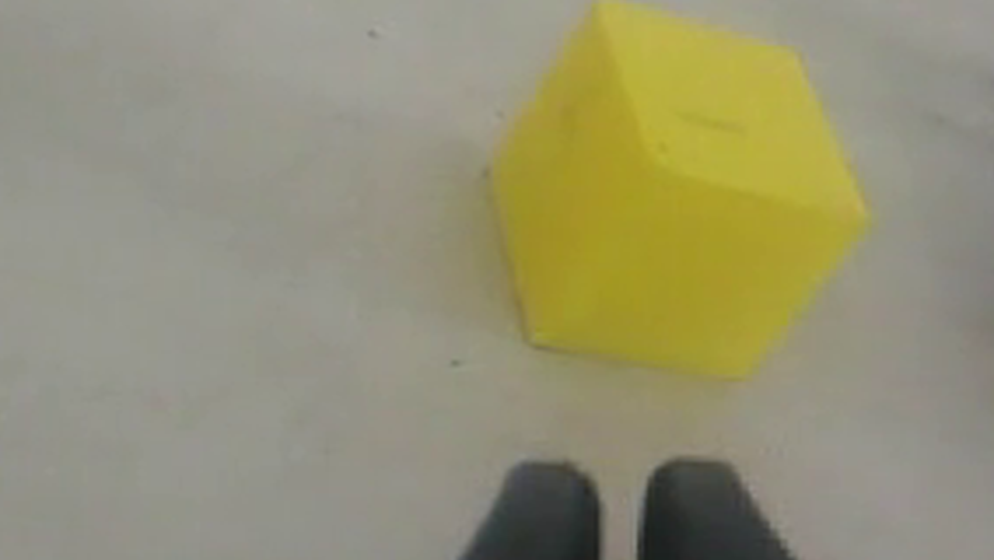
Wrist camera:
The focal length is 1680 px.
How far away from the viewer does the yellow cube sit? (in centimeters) 36.3 cm
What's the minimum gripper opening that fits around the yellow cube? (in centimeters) 9.3 cm
